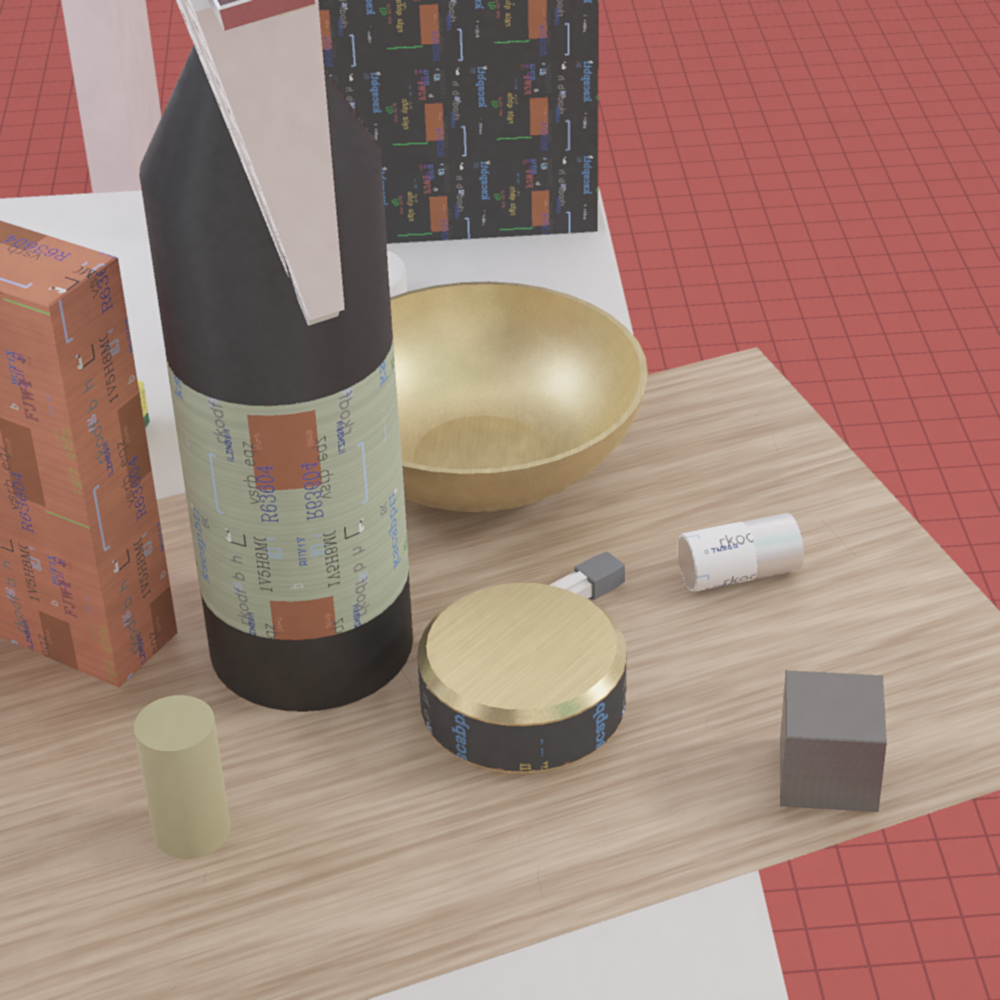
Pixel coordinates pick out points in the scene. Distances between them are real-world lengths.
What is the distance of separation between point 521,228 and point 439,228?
46 millimetres

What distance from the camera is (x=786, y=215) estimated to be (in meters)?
2.631

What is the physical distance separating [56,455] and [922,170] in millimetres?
2071

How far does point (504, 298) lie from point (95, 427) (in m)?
0.282

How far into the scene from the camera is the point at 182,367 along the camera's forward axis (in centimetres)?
78.3

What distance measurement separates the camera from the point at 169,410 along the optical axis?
3.430 ft

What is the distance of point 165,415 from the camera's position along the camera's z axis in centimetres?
104.2

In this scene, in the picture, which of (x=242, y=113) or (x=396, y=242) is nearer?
(x=242, y=113)

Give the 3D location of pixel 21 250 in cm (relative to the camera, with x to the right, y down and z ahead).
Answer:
(-18.3, -9.5, 79.9)

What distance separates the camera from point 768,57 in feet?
9.791

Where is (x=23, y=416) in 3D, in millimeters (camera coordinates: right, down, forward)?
(-185, -32, 813)

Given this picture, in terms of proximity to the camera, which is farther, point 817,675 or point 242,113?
point 817,675

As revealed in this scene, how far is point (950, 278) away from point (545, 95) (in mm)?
1478

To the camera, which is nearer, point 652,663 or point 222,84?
point 222,84

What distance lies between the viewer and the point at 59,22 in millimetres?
3137

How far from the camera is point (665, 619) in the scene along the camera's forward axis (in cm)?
91.0

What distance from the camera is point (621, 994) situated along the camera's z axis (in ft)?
2.459
